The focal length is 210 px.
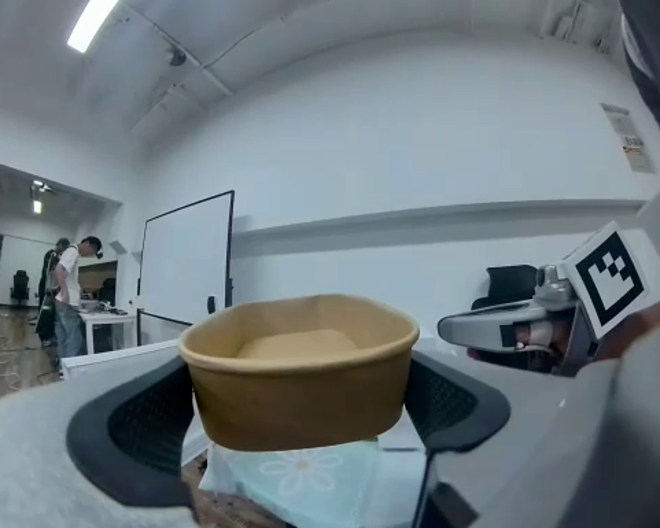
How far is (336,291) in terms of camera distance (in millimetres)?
1287

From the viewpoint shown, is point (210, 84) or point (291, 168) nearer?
point (291, 168)

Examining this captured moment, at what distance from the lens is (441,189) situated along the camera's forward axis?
1022mm

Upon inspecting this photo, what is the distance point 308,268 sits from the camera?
1362mm

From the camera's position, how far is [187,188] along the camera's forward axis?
1684mm

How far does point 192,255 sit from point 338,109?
149.2cm

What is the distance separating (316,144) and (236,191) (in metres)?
0.707

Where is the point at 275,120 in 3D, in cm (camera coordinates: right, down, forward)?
(-42.0, -117.8, 142.7)

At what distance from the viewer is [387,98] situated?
1.163m

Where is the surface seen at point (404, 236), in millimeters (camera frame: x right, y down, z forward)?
(438, -159, 1196)

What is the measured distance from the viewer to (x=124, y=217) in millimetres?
1908

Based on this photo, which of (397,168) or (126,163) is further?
(126,163)

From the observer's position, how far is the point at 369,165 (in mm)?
1156

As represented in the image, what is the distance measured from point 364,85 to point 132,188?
121.60 inches

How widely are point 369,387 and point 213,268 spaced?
4.502 ft

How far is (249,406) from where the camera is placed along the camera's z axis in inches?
2.19

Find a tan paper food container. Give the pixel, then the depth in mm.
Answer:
(299, 380), 57 mm

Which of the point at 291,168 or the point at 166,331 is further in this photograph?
the point at 166,331
